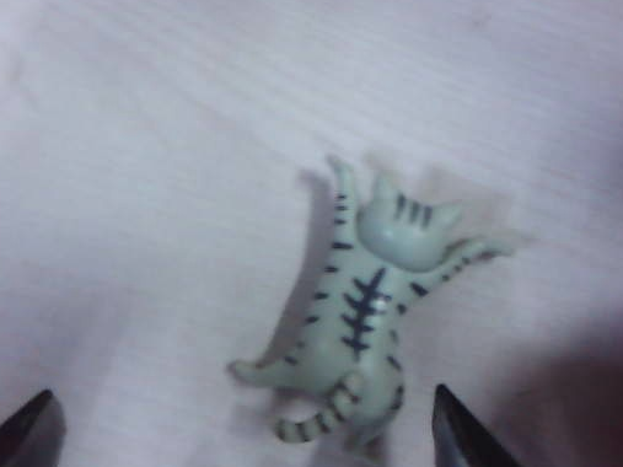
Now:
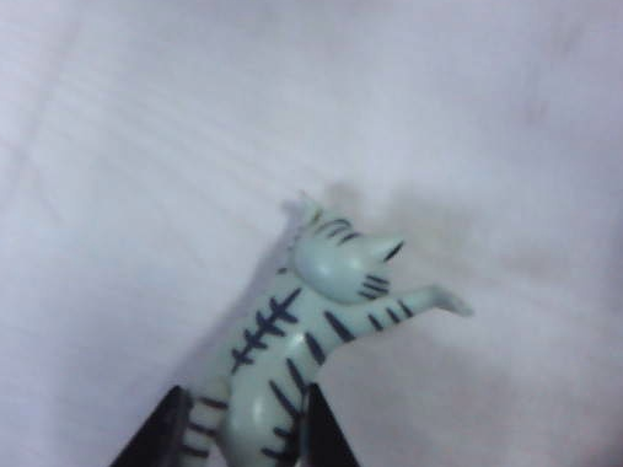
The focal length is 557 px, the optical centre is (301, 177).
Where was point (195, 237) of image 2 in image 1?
[166, 122]
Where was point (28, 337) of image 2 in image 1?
[4, 209]
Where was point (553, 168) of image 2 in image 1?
[490, 66]
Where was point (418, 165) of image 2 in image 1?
[372, 61]
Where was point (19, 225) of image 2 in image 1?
out of view
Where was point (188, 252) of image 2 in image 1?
[158, 135]
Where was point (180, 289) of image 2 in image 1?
[149, 167]
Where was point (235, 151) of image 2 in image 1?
[206, 46]
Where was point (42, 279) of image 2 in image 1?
[19, 157]
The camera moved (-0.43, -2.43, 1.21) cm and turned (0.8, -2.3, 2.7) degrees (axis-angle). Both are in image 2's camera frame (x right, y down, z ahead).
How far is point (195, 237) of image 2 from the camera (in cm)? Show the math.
Same point in image 1: (166, 122)
Lens distortion: small
Without the rotation = (166, 122) rotated by (-0.8, 2.3, -2.7) degrees = (187, 136)
Shift in y = 136 - 237 = -101 px
Pixels from centre = 136 - 177 = -41 px
Depth = (focal length * move down - pixels from centre * move ahead) / shift = (557 * (-2.43) - (-41) * 1.21) / (-101) = (-1353.51 - (-49.61)) / (-101) = -1303.9 / (-101) = 12.9 cm
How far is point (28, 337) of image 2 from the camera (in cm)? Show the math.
Same point in image 1: (4, 209)
Lens distortion: small
Without the rotation = (4, 209) rotated by (-0.8, 2.3, -2.7) degrees = (34, 229)
Shift in y = 229 - 337 = -108 px
Pixels from centre = 229 - 177 = 52 px
Depth = (focal length * move down - pixels from centre * move ahead) / shift = (557 * (-2.43) - 52 * 1.21) / (-108) = (-1353.51 - 62.92) / (-108) = -1416.43 / (-108) = 13.1 cm
